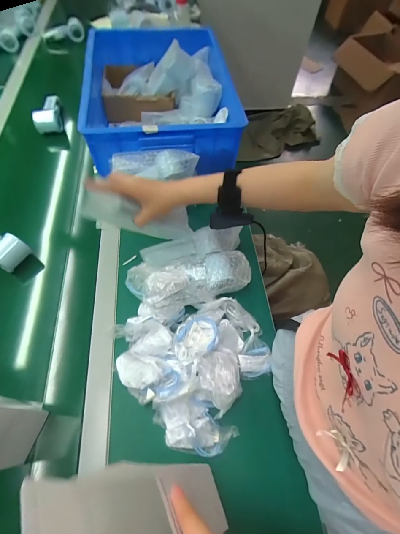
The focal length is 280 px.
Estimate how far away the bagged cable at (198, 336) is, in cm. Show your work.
Opposite edges: (191, 315), (191, 361)
Actual span ≈ 7.6 cm
Span in pixels = 361 − 315 = 46 px
Depth = focal length × actual span ÷ span in pixels = 280 × 7.6 ÷ 46 = 46.3 cm
